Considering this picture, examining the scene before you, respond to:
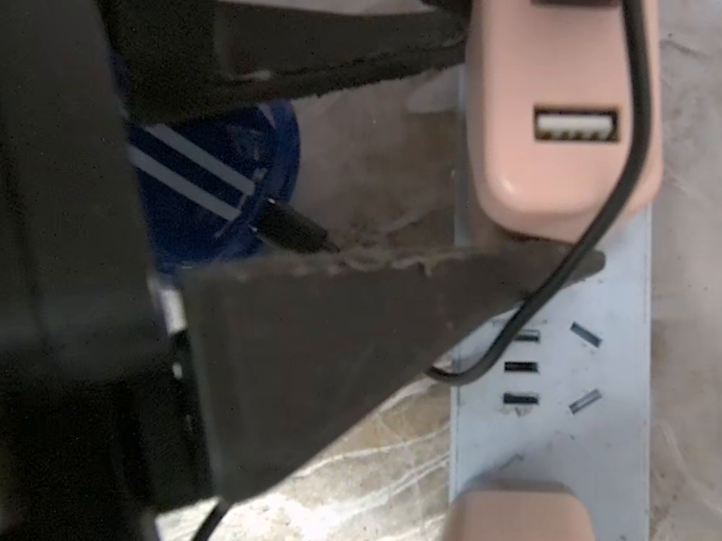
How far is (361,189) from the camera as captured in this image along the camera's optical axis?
159mm

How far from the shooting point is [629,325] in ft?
0.343

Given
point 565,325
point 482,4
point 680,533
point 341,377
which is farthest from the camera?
point 680,533

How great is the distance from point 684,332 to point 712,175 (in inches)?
1.68

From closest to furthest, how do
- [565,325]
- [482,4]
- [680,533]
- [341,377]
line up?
[341,377], [482,4], [565,325], [680,533]

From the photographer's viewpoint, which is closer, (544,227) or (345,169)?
(544,227)

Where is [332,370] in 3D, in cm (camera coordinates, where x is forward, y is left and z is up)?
(6.5, 0.3, -1.0)

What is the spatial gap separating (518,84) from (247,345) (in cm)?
5.0

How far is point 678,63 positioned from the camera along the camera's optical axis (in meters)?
0.150

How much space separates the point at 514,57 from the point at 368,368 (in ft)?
0.152

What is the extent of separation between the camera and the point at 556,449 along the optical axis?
0.351ft

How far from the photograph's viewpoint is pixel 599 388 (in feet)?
0.347

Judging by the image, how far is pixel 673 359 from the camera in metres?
0.146

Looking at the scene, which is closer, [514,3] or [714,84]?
[514,3]

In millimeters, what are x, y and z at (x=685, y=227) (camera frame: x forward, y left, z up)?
(147, -92, 12)

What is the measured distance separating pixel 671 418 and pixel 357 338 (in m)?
0.122

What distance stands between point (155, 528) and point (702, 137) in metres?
0.155

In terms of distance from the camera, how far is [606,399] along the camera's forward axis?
0.105 metres

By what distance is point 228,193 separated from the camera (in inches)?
5.45

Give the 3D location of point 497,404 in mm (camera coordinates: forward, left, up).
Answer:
(111, -28, -25)

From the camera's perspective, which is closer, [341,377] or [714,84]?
[341,377]

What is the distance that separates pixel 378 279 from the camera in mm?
70

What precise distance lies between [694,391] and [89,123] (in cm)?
15.1
